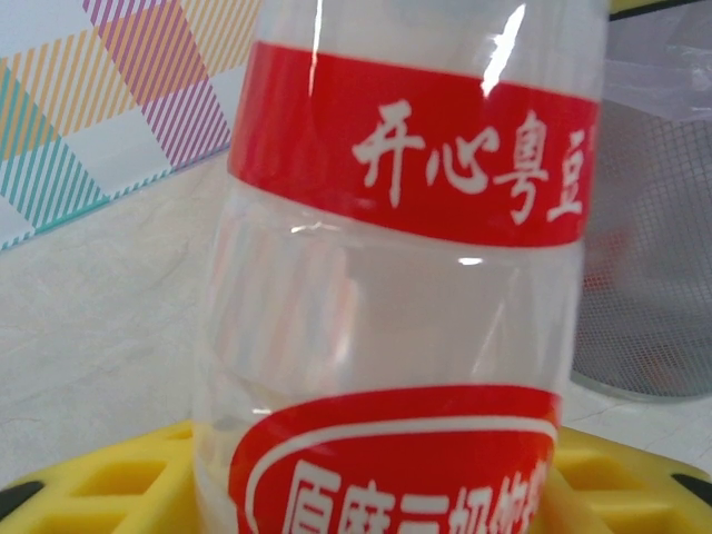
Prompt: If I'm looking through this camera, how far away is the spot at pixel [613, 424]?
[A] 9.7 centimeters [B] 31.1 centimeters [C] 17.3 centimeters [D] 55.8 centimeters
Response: B

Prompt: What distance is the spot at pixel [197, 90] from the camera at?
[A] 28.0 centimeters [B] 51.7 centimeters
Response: B

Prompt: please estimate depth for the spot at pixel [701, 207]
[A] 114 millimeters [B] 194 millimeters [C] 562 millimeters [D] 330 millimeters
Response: B

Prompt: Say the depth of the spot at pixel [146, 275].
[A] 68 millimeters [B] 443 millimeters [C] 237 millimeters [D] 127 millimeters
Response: B

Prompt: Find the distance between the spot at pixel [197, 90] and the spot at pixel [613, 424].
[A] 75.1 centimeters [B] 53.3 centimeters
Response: B

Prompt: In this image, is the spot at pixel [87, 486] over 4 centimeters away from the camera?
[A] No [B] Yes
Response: B

